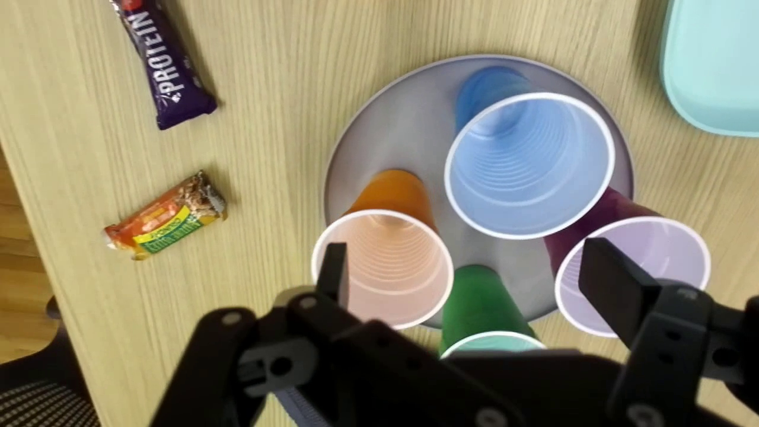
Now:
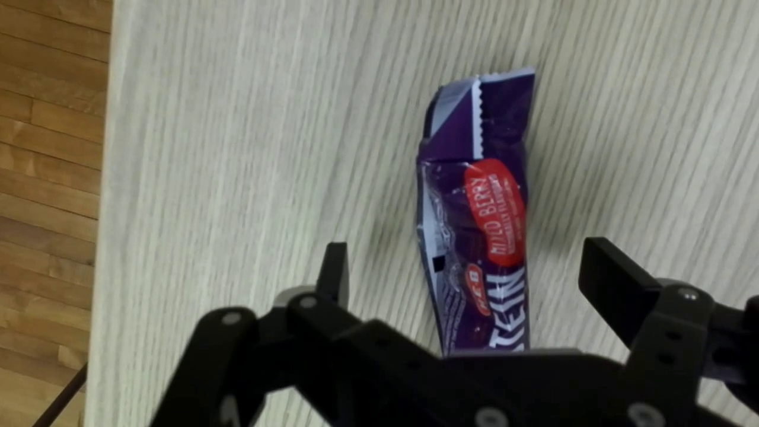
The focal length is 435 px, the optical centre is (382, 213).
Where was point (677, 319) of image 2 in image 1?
on the gripper
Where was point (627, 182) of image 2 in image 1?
out of view
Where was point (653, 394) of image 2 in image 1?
on the gripper
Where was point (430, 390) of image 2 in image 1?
on the gripper
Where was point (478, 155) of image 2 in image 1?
out of view
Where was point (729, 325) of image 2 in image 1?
on the gripper
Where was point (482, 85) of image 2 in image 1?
out of view
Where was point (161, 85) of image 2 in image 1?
out of view
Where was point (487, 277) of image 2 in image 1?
out of view
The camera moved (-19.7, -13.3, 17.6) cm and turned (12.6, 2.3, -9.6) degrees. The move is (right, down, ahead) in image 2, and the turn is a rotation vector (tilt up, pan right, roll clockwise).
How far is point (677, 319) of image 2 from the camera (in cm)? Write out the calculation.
In image 1: it moves with the camera, so can't triangulate
Depth ≈ 9.8 cm
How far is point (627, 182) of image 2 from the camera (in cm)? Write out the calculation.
In image 1: out of view, so can't triangulate
Depth ≈ 17.1 cm
